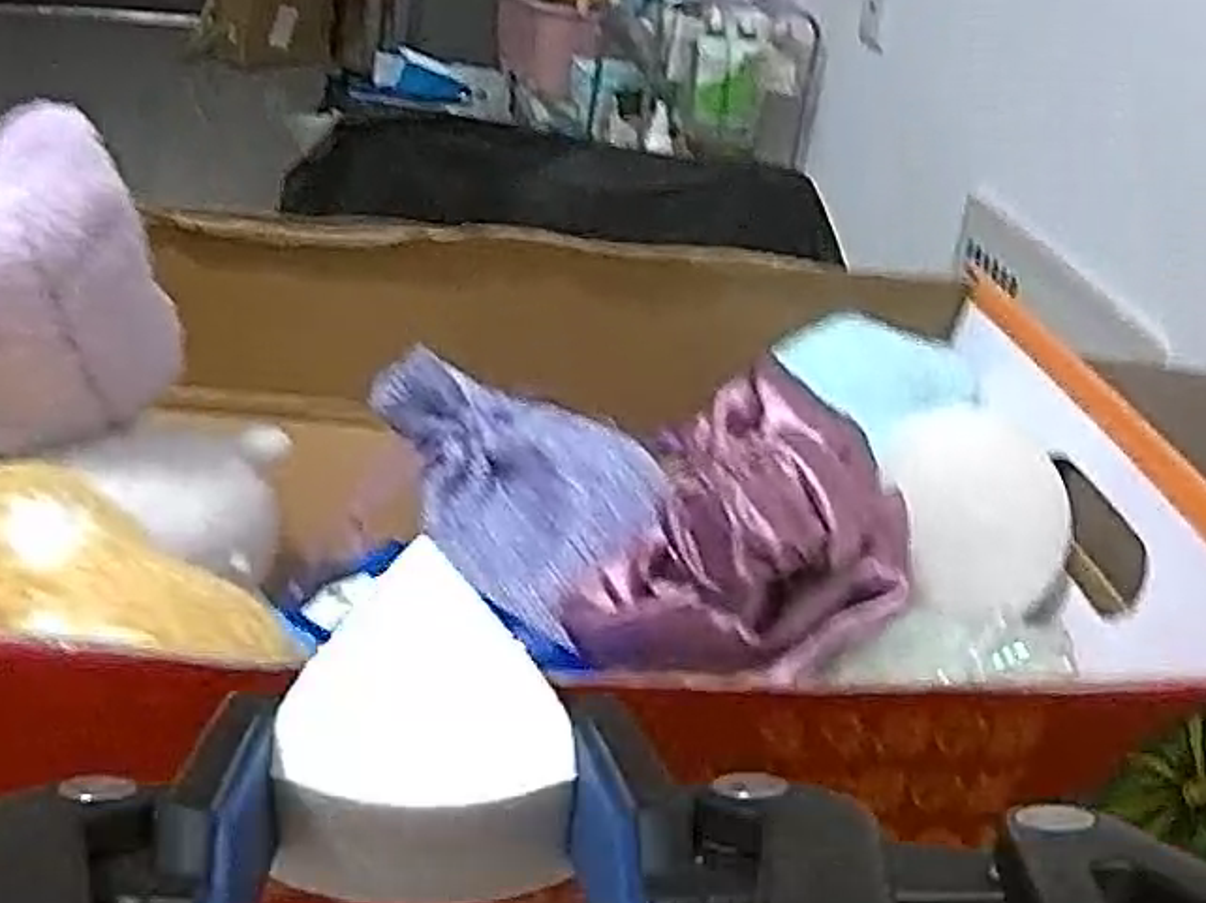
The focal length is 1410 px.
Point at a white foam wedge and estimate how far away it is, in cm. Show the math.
Position in the image: (419, 727)
Opposite edges: (275, 722), (570, 722)
Apparent size = 570 - 275 = 295 px
True size ~ 3.0 cm
Distance from the camera = focal length * true size / apparent size = 1410 * 3.0 / 295 = 14.3 cm
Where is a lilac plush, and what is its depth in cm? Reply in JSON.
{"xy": [34, 295], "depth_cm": 28.5}
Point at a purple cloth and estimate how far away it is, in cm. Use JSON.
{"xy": [532, 483], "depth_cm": 35.4}
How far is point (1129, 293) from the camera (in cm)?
118.1
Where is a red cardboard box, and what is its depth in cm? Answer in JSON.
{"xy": [62, 727], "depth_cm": 22.4}
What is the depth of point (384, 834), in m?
0.132
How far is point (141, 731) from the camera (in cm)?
22.5
